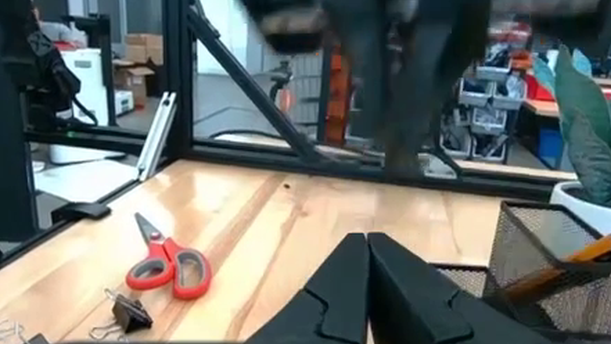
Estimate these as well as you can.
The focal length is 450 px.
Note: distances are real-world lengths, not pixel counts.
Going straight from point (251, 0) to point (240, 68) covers 45 cm.
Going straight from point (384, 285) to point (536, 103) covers 214 cm.
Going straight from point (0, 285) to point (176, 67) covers 40 cm.
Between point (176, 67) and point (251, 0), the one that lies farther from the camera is point (176, 67).
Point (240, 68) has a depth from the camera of 68 cm.
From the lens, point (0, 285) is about 39 cm away.
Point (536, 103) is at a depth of 194 cm.
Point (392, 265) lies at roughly 8 cm from the camera.
